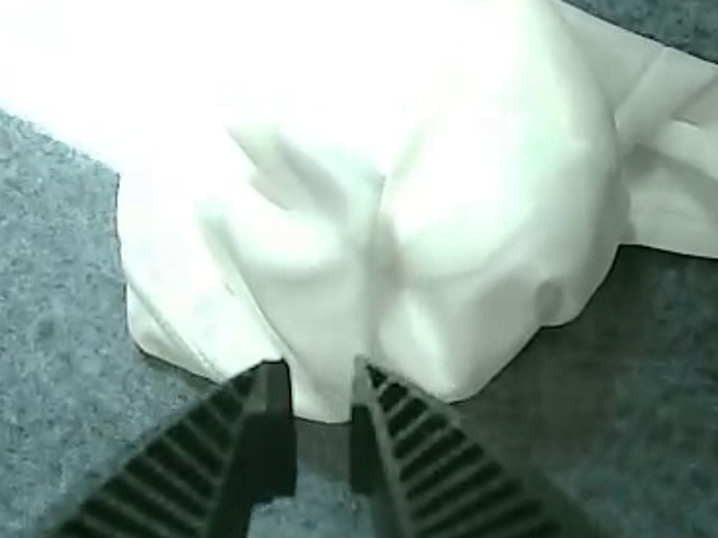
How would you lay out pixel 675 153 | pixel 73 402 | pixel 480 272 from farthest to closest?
pixel 73 402 → pixel 675 153 → pixel 480 272

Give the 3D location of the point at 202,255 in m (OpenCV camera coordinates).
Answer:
(-0.051, -0.004, 0.286)

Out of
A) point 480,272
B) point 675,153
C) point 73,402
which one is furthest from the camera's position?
point 73,402

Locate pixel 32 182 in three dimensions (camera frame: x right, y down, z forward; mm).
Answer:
(-122, -32, 328)

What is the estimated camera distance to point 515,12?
24.1cm

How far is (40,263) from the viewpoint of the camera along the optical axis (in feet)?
1.058

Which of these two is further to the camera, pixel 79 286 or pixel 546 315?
pixel 79 286

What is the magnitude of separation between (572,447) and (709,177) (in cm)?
8.9

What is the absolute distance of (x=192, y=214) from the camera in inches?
11.01

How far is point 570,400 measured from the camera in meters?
0.274

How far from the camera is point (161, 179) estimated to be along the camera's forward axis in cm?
29.4

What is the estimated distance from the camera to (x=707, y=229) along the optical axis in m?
0.265

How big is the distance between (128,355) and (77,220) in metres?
0.054

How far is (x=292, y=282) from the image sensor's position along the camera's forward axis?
0.240 m

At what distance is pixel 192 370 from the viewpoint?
29.5 centimetres

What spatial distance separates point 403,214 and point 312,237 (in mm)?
25

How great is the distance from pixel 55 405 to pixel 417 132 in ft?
0.547

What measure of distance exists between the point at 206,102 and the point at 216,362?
0.097 meters

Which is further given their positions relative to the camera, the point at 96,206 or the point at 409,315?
the point at 96,206

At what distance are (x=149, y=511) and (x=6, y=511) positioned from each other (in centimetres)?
24.4

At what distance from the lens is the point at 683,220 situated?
26.7 cm

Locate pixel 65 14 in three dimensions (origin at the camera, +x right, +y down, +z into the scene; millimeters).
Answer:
(-113, -98, 335)

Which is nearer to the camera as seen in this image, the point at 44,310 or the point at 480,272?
the point at 480,272
